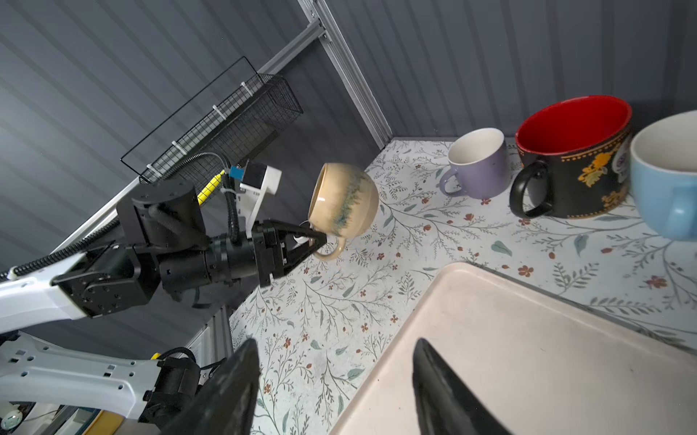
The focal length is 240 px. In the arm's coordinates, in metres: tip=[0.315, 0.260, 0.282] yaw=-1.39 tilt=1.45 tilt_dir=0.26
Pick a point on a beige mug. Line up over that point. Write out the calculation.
Beige mug: pixel (345, 203)
Spot straight below the gripper: below the image
Gap right in the image ≈ -0.037 m
Gap up in the image ≈ 0.223 m
Image right, in the arm's axes = (cos(yaw), sin(yaw)) = (cos(-1.39), sin(-1.39)) = (0.180, -0.984)
Image up, in the arm's axes = (-sin(yaw), cos(yaw)) = (0.984, 0.180)
Move = gap right × image right + gap up × image up = -0.037 × (0.180, -0.984) + 0.223 × (0.984, 0.180) = (0.213, 0.077) m
Goal = tip + move = (0.315, 0.260) + (0.213, 0.077) = (0.528, 0.337) m
Distance to move = √(0.213² + 0.077²) = 0.226 m
Lined up to begin with (within 0.02 m)? 0.226 ≥ 0.02, so no
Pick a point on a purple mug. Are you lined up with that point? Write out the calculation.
Purple mug: pixel (477, 183)
Spot straight below the gripper: below the image
Gap right in the image ≈ 0.140 m
Gap up in the image ≈ 0.313 m
Image right, in the arm's axes = (cos(yaw), sin(yaw)) = (cos(-1.39), sin(-1.39)) = (0.180, -0.984)
Image up, in the arm's axes = (-sin(yaw), cos(yaw)) = (0.984, 0.180)
Move = gap right × image right + gap up × image up = 0.140 × (0.180, -0.984) + 0.313 × (0.984, 0.180) = (0.333, -0.081) m
Goal = tip + move = (0.315, 0.260) + (0.333, -0.081) = (0.648, 0.179) m
Distance to move = √(0.333² + (-0.081)²) = 0.343 m
Lined up (within 0.02 m)? 0.343 ≥ 0.02, so no
